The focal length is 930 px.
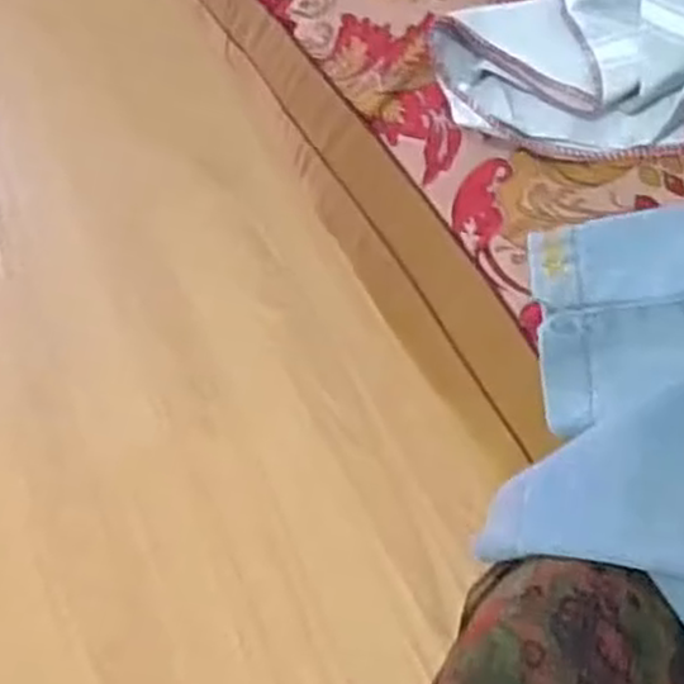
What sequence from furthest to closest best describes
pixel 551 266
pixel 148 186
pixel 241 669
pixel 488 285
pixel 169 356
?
pixel 148 186 > pixel 169 356 > pixel 241 669 > pixel 488 285 > pixel 551 266

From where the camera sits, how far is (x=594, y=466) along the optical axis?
0.422 metres

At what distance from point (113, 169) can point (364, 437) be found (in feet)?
1.716

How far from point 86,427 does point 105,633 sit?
216mm

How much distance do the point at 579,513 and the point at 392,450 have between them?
50.7cm

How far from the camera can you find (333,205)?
660 mm

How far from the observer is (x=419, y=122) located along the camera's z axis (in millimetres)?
601

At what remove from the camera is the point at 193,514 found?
3.159 ft

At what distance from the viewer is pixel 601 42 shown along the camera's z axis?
518mm

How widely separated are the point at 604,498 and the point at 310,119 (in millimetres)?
370

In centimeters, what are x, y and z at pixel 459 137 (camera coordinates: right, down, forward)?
(7.4, -13.0, 58.0)

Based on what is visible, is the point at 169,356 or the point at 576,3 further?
the point at 169,356

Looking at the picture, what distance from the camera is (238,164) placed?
115.7cm

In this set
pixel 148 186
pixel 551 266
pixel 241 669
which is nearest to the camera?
pixel 551 266

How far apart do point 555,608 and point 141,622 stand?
2.021 ft

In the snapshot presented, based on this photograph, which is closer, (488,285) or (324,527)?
(488,285)

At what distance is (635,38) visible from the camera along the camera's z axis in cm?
51.2

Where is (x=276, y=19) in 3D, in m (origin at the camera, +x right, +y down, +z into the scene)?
(-0.051, -0.249, 0.708)

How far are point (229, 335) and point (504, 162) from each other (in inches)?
21.42

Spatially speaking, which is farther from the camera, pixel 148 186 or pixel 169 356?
pixel 148 186

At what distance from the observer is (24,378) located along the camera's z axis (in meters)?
1.109

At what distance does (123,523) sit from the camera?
3.212 ft

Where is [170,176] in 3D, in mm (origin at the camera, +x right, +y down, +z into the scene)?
(-209, -207, 1180)
